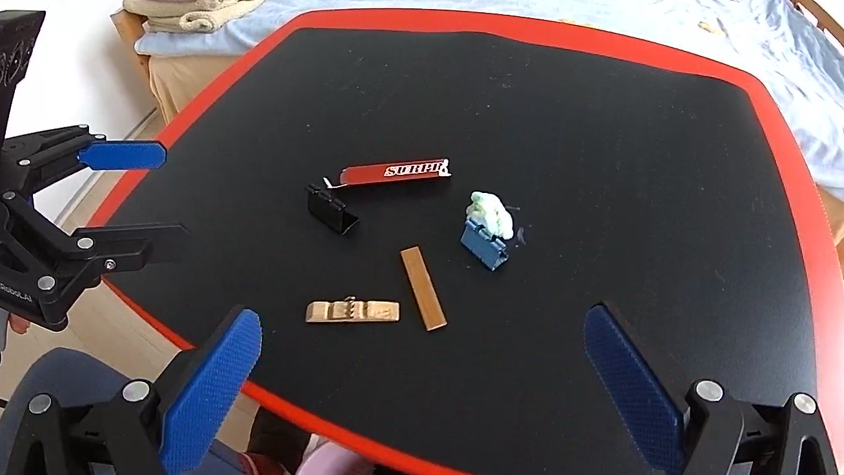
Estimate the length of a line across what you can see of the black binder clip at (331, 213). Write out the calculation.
True size ≈ 4.6 cm
Opposite edges: (306, 186), (348, 231)
Apparent size = sqrt((348 - 306)^2 + (231 - 186)^2) = 62 px
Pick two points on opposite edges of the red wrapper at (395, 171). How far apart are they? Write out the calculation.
True size ≈ 8.4 cm
Opposite edges: (338, 177), (448, 167)
Apparent size = sqrt((448 - 338)^2 + (177 - 167)^2) = 110 px
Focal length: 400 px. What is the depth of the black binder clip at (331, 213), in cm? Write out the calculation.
Depth = focal length * true size / apparent size = 400 * 4.6 / 62 = 29.7 cm
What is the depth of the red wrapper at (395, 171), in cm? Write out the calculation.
Depth = focal length * true size / apparent size = 400 * 8.4 / 110 = 30.5 cm
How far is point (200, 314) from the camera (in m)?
0.246
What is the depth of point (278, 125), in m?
0.382
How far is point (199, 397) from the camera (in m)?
0.071
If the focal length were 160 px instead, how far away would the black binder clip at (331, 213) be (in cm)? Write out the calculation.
Depth = focal length * true size / apparent size = 160 * 4.6 / 62 = 11.9 cm
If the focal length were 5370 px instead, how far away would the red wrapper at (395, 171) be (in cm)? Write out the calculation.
Depth = focal length * true size / apparent size = 5370 * 8.4 / 110 = 410.1 cm
